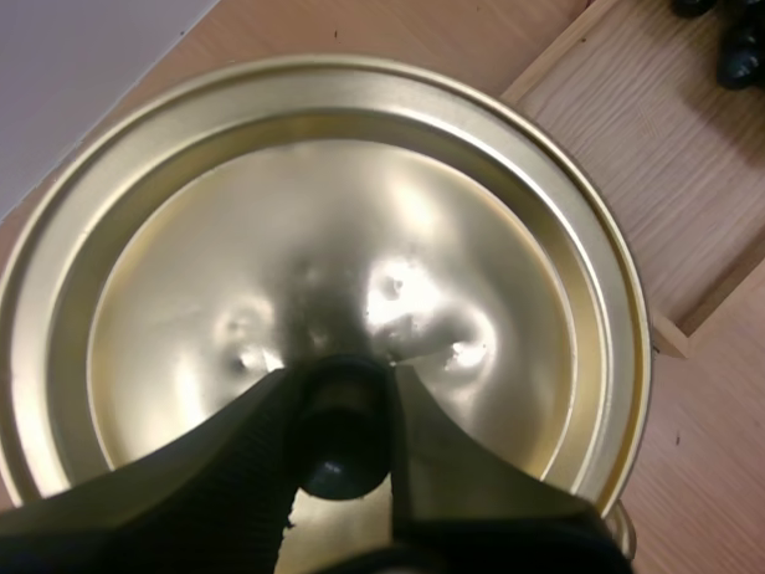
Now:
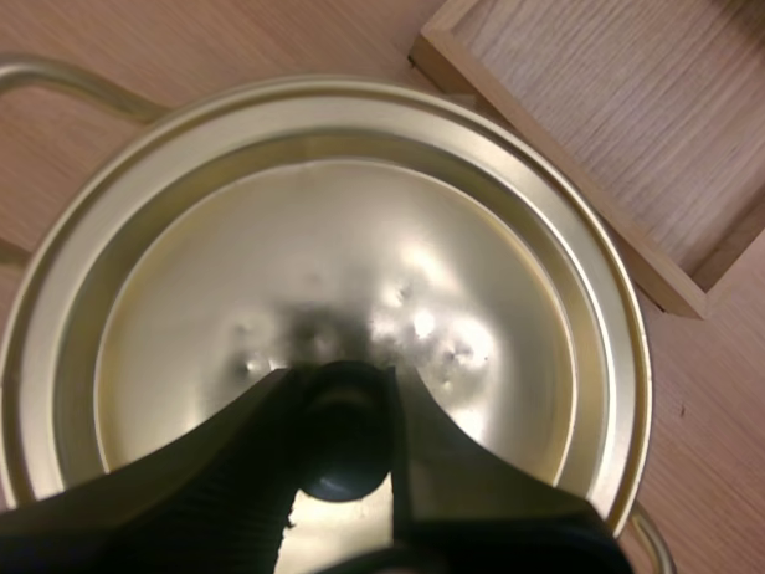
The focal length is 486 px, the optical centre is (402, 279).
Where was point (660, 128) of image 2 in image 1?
[650, 205]
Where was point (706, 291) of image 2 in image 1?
[688, 335]
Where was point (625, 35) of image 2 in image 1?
[621, 134]
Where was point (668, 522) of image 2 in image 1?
[666, 538]
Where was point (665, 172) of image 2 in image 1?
[655, 239]
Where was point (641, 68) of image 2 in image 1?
[634, 159]
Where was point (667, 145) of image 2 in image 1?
[657, 218]
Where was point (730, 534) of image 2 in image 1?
[726, 556]
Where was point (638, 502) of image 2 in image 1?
[638, 517]
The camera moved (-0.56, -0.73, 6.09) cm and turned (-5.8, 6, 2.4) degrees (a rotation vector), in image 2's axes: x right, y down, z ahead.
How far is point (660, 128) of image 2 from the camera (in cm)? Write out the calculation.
Match in image 1: (650, 205)
Lens distortion: small
Without the rotation = (650, 205) rotated by (5.8, -6, -2.4) degrees = (589, 149)
Disparity in x = 589 − 660 = -71 px
Pixels from centre = 589 − 402 = 187 px
Depth = (focal length × move right − pixels from centre × move ahead) ÷ disparity = (486 × (-0.56) − 187 × 6.09) ÷ (-71) = (-272.16 − 1138.83) ÷ (-71) = -1410.99 ÷ (-71) = 19.9 cm
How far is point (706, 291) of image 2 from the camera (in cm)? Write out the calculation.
Match in image 1: (688, 335)
Lens distortion: small
Without the rotation = (688, 335) rotated by (5.8, -6, -2.4) degrees = (623, 274)
Disparity in x = 623 − 706 = -83 px
Pixels from centre = 623 − 402 = 221 px
Depth = (focal length × move right − pixels from centre × move ahead) ÷ disparity = (486 × (-0.56) − 221 × 6.09) ÷ (-83) = (-272.16 − 1345.89) ÷ (-83) = -1618.05 ÷ (-83) = 19.5 cm
